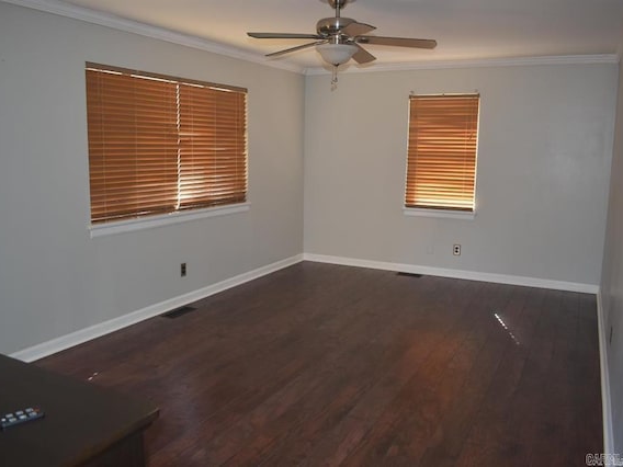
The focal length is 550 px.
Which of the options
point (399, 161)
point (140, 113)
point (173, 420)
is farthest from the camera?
point (399, 161)

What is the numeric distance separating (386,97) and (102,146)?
132 inches

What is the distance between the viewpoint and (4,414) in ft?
4.29

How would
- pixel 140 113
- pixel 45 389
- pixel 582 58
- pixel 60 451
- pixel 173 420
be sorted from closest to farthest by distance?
pixel 60 451 → pixel 45 389 → pixel 173 420 → pixel 140 113 → pixel 582 58

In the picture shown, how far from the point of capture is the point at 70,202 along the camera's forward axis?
3788 millimetres

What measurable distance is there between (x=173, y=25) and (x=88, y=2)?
2.53ft

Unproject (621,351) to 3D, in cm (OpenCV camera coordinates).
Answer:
(147, 56, 265)

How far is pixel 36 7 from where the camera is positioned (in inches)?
136

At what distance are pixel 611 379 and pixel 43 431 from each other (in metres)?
2.86

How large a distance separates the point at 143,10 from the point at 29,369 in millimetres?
2933

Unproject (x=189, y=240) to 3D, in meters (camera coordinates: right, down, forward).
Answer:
(-1.10, 0.06, 4.95)

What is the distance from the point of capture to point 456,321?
463 cm

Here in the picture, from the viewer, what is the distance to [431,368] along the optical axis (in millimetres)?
3646

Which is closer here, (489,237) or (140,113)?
(140,113)

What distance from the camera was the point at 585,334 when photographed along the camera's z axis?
435 cm

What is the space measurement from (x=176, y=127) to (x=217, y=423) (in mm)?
2720

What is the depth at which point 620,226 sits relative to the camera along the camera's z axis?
346 cm

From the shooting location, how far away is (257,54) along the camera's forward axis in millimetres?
5497

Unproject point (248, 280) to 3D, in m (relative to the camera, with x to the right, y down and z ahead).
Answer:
(-0.67, 0.49, 5.82)

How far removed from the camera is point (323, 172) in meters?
6.67

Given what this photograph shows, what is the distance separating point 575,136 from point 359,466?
425 cm

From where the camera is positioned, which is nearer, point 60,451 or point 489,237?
point 60,451

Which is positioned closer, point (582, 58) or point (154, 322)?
point (154, 322)
